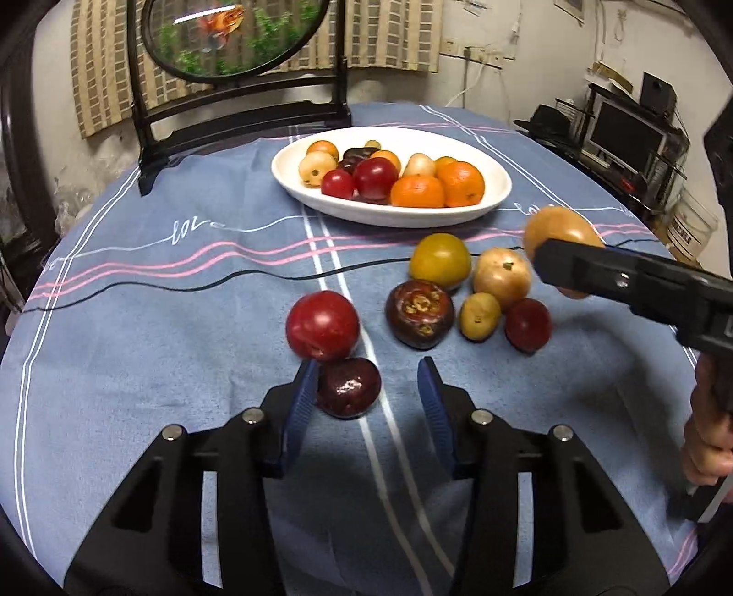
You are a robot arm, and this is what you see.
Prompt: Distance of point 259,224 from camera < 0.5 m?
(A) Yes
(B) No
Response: A

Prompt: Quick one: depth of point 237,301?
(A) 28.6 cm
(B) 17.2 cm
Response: B

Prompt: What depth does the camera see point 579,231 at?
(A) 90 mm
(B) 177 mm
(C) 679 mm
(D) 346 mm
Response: A

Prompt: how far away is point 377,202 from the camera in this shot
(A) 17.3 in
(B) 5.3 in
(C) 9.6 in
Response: C

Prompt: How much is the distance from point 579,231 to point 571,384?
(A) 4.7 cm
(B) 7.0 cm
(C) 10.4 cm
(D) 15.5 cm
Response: C

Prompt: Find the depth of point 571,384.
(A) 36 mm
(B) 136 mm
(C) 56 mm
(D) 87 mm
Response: B

